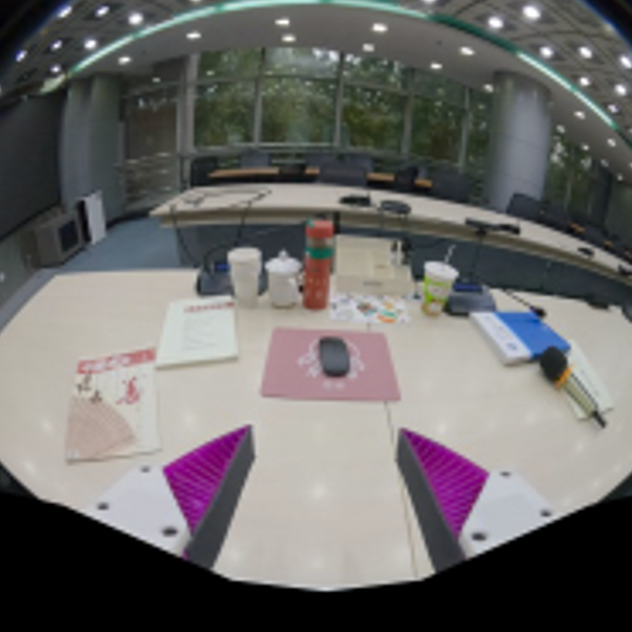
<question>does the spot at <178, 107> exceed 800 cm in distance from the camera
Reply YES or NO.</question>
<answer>NO</answer>
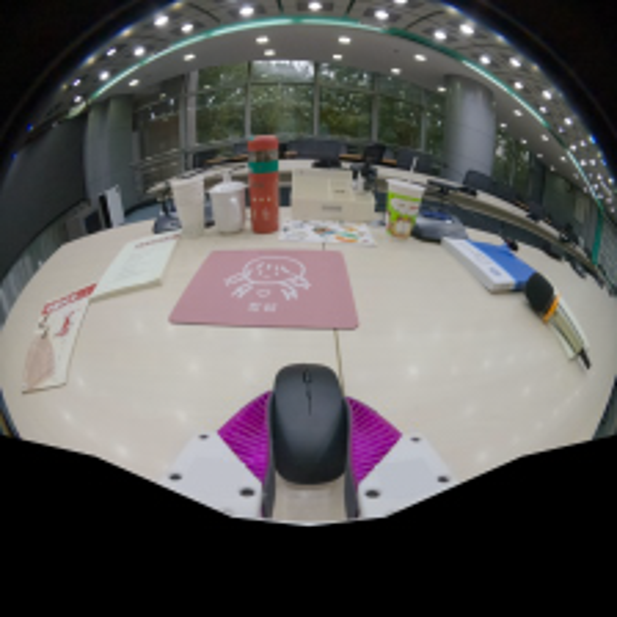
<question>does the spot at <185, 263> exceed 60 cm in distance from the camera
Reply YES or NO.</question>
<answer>NO</answer>
